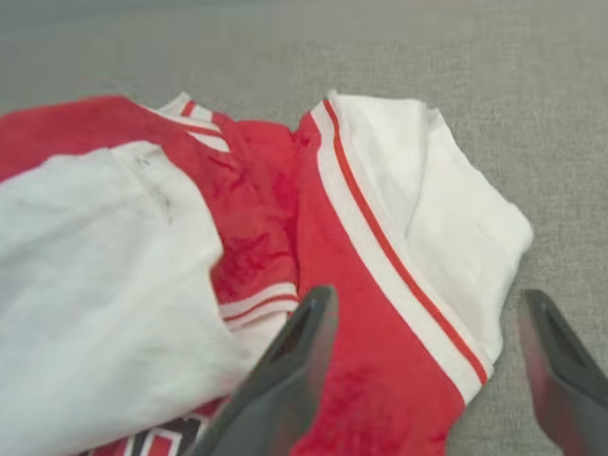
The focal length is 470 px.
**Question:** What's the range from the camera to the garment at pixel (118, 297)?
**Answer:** 149mm

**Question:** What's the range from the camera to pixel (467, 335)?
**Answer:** 153mm

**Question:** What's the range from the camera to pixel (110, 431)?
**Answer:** 140mm

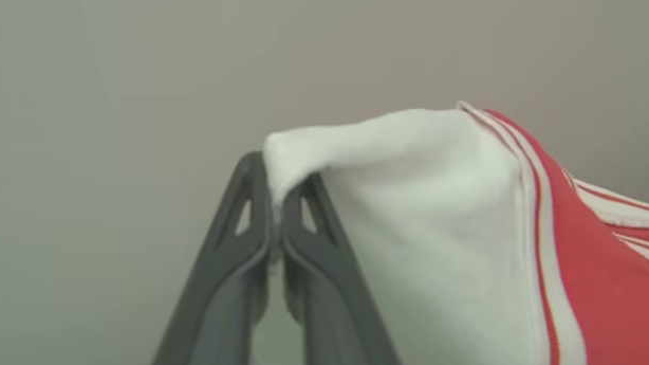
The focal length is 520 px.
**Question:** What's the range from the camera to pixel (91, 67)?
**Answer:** 318mm

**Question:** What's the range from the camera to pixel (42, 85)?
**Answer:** 313mm

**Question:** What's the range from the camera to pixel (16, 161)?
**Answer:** 331mm

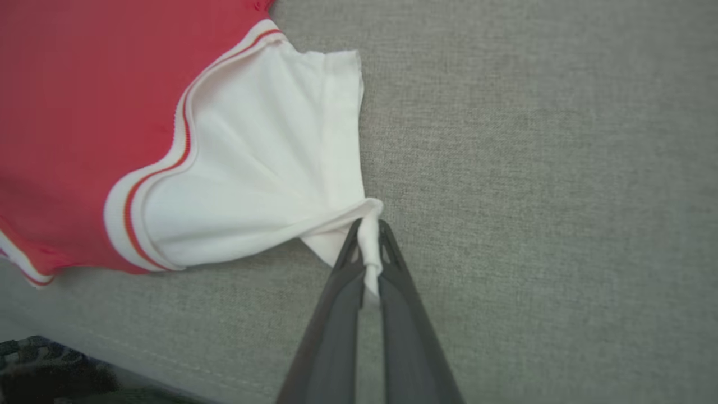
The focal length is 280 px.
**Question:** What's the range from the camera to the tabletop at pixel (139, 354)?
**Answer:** 138mm

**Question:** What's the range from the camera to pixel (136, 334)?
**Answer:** 140mm

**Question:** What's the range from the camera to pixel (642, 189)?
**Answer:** 123mm

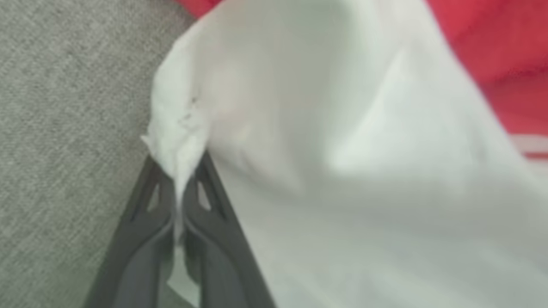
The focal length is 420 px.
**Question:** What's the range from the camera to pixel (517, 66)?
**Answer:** 107mm

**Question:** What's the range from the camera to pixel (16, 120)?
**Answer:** 99mm

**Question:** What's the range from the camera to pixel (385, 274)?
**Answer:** 112mm

